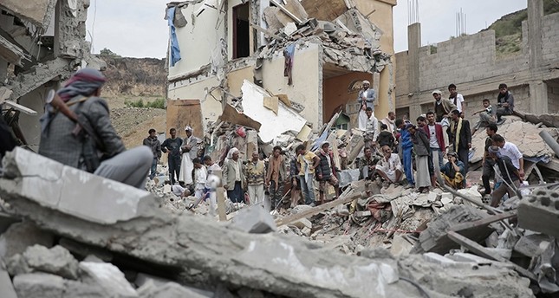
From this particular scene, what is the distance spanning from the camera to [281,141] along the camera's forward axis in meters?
18.1

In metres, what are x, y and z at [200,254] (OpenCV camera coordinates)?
(-0.53, 0.70, 3.85)

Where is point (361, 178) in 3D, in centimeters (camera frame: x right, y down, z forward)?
(201, 71, 1409)

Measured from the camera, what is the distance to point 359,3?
25906mm

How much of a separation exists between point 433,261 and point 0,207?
359 centimetres

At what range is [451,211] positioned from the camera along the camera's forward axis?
6.63 meters

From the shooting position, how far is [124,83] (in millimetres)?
44969

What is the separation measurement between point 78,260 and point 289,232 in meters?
6.17

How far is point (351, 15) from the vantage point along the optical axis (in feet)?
75.6

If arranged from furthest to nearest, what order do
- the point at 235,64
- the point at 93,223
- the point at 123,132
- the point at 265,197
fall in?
the point at 123,132 > the point at 235,64 > the point at 265,197 > the point at 93,223

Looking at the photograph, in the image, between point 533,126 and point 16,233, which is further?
point 533,126

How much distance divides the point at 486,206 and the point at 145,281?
4.09 meters

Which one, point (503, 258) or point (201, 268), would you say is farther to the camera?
point (503, 258)

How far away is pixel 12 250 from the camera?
12.4 ft

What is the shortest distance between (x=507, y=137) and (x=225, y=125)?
30.6ft

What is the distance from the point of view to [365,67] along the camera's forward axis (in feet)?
69.7

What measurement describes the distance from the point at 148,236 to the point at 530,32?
69.7 ft

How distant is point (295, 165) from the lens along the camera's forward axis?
13.7 metres

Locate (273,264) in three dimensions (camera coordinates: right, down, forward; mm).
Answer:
(-41, 789, 3932)

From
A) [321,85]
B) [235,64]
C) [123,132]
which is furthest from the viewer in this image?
[123,132]

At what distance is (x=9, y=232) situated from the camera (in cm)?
385

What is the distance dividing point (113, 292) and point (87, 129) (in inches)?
49.3

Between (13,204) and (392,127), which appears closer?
(13,204)
